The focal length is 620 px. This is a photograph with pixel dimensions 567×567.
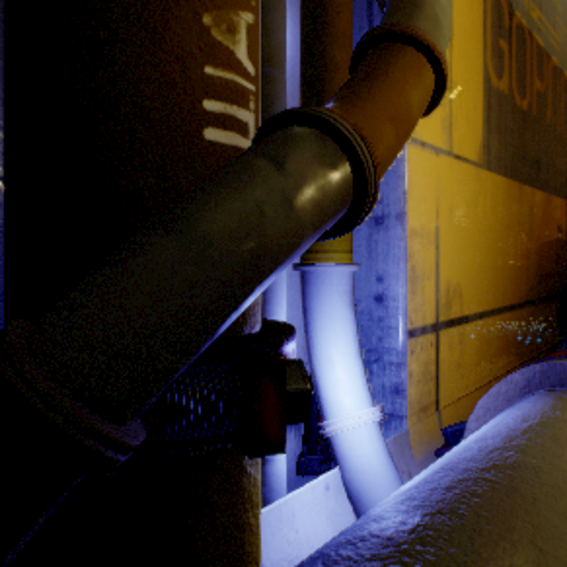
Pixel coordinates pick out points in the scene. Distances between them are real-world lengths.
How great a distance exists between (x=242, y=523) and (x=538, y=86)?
209 inches

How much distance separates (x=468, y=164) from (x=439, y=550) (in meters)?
3.35

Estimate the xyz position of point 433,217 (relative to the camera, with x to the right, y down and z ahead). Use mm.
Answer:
(896, -397, 3630)

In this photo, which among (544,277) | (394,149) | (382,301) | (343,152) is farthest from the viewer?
(544,277)

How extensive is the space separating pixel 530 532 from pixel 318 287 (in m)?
1.66

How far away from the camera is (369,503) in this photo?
265 cm

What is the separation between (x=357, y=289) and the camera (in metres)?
3.49

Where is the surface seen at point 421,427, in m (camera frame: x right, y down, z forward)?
(0.79, 0.80, 3.51)

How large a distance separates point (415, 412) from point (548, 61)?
4.35 m

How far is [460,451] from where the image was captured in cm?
185

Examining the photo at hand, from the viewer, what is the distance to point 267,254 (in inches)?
47.4

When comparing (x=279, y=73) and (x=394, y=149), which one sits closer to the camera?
(x=394, y=149)

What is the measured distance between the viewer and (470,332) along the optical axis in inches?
166

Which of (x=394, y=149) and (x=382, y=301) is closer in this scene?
(x=394, y=149)

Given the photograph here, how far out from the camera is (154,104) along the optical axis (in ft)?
5.20

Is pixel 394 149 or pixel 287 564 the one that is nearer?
pixel 394 149

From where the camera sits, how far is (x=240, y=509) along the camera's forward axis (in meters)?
1.80

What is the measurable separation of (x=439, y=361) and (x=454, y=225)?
34.5 inches

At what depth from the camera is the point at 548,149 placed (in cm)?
608

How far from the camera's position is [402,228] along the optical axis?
3.32 m

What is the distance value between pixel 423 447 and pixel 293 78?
2124mm

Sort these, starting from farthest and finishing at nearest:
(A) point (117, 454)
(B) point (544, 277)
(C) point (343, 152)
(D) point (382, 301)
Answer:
1. (B) point (544, 277)
2. (D) point (382, 301)
3. (C) point (343, 152)
4. (A) point (117, 454)

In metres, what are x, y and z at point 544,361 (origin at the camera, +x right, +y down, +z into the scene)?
(1.14, 0.33, 2.68)
